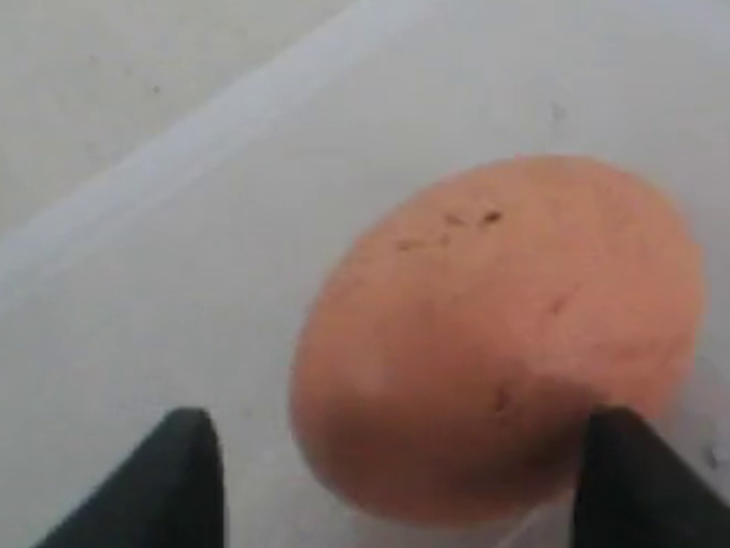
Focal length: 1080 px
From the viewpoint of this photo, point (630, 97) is twenty centimetres away.
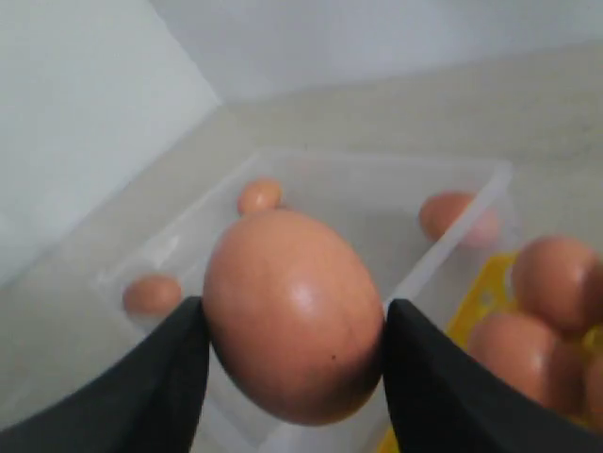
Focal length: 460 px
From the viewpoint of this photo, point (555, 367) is eighteen centimetres away.
